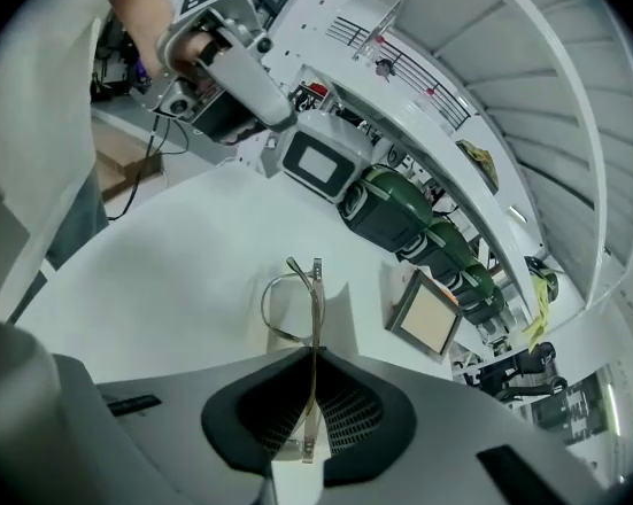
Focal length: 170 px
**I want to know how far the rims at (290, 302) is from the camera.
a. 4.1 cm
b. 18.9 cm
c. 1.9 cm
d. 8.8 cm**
b.

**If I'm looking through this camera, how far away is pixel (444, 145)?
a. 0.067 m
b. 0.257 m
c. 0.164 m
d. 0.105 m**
b.

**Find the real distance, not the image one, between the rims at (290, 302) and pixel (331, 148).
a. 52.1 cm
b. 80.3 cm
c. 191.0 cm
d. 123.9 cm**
a.

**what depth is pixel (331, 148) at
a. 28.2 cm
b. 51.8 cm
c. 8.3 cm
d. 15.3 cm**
b.

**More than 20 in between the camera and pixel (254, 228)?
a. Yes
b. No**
b.

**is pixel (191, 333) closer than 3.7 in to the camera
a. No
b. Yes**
a.

